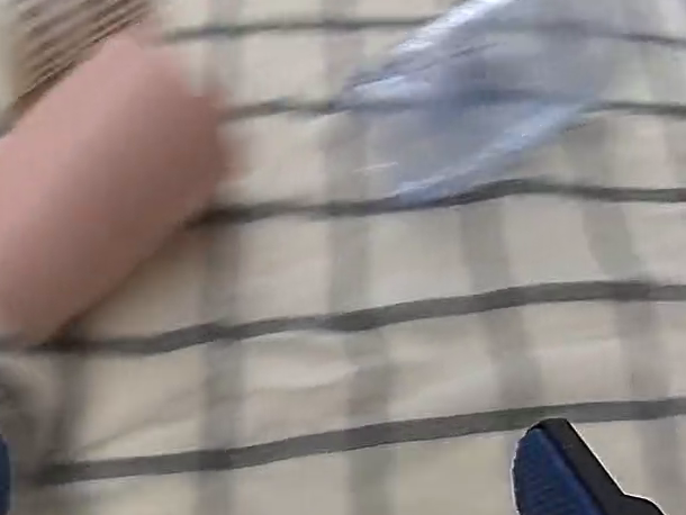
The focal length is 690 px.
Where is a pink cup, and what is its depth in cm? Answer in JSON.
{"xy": [117, 154], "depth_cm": 22.6}
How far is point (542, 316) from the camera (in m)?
0.260
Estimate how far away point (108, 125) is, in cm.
22.6
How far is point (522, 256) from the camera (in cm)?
27.3
